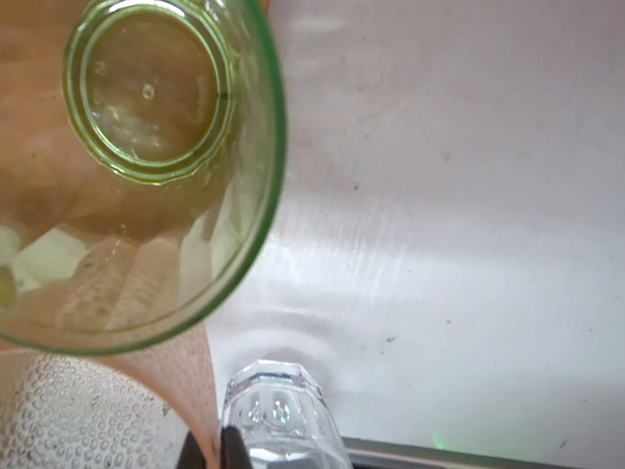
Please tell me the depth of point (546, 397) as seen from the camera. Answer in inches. about 7.7 inches
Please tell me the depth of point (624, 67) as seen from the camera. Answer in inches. about 5.6 inches
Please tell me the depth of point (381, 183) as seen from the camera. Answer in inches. about 5.7 inches
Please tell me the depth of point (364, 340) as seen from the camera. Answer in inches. about 6.8 inches
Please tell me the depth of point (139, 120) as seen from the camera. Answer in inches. about 4.6 inches
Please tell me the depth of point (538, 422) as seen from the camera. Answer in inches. about 8.0 inches
